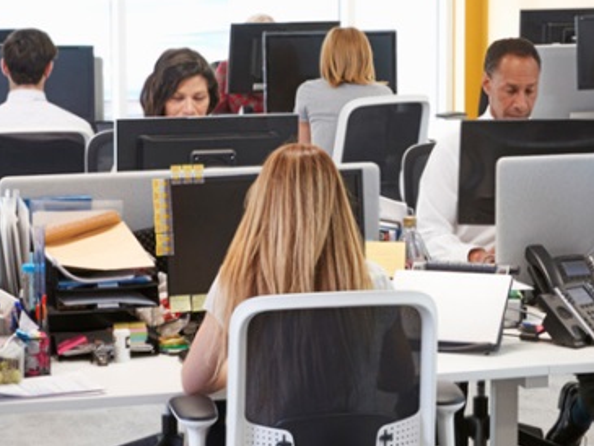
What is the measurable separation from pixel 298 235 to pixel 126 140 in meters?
1.83

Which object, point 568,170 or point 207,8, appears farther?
point 207,8

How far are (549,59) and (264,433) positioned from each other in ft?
18.2

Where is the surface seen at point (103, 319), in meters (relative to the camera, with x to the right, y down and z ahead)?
(-0.47, 0.23, 4.61)

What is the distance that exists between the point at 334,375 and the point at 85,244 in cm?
108

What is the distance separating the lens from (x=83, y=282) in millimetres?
4543

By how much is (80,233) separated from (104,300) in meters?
0.22

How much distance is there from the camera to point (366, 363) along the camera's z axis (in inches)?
149

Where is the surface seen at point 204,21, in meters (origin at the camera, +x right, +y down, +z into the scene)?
(-0.62, -1.36, 12.79)

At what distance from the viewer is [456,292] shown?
4.62 metres

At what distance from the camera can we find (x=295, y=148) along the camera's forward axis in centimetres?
404

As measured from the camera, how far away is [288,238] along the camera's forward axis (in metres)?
3.96

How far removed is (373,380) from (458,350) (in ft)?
2.43

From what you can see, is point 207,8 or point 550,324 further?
point 207,8

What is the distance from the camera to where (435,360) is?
12.6 feet

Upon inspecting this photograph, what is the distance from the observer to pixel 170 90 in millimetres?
6787

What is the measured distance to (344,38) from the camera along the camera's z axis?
7.84 meters

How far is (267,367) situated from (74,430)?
279 cm

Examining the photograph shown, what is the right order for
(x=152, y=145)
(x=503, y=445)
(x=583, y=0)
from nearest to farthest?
(x=503, y=445) → (x=152, y=145) → (x=583, y=0)

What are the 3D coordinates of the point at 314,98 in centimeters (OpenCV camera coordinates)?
(7, -52, 784)

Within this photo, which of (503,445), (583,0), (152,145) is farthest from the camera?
(583,0)

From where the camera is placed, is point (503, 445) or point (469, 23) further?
point (469, 23)

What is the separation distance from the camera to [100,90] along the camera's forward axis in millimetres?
8222
